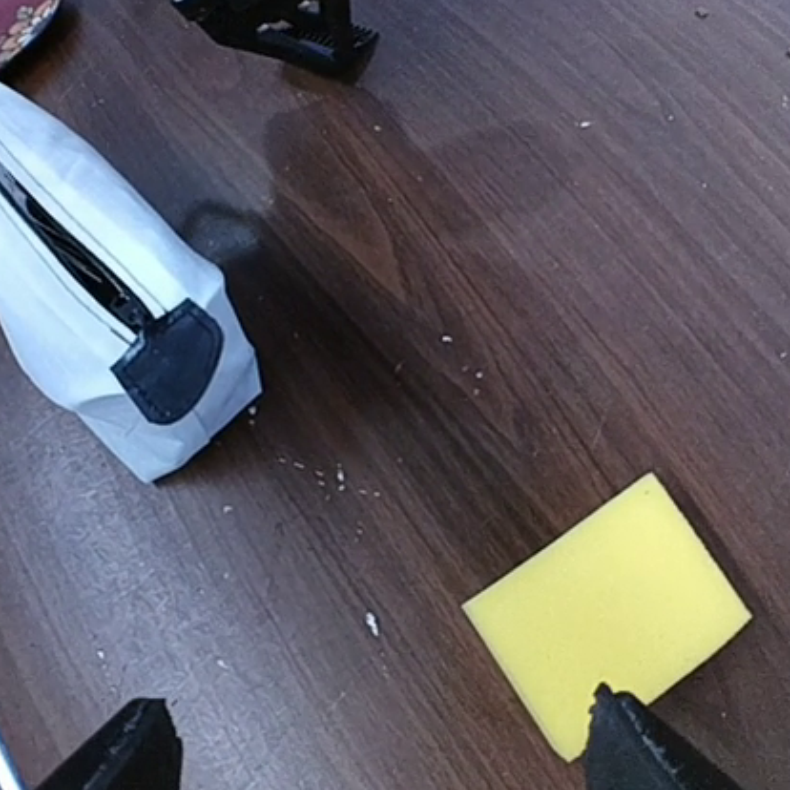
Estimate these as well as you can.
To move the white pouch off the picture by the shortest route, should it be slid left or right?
left
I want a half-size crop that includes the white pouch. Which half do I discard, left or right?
right
